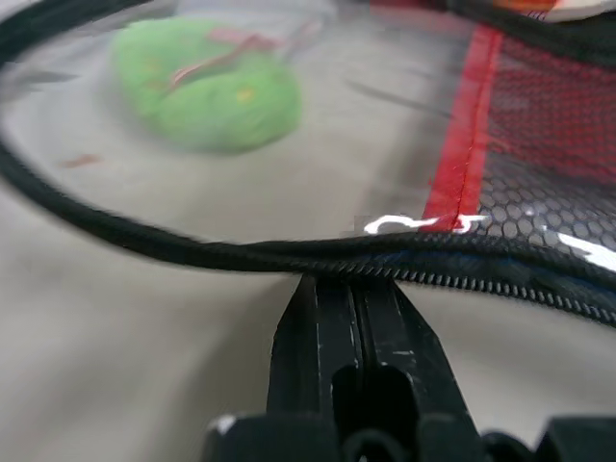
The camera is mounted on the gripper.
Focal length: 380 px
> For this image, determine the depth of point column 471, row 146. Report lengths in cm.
10.2 cm
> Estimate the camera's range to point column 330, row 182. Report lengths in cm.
12.8 cm
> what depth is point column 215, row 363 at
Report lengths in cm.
8.9 cm
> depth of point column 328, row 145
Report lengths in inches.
5.5 in
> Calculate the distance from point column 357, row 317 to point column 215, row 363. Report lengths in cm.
4.1 cm
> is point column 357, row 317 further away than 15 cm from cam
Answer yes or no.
no
